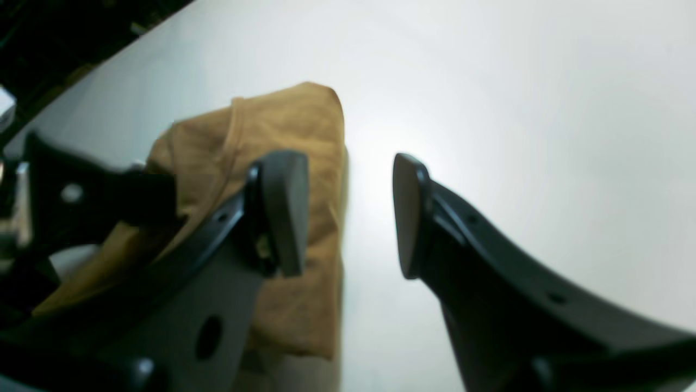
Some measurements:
farther item, point (x=688, y=81) vs point (x=215, y=296) ... point (x=688, y=81)
camera depth of point (x=532, y=27) ... 12.3 inches
point (x=284, y=357) distance from viewpoint ... 7.6 inches
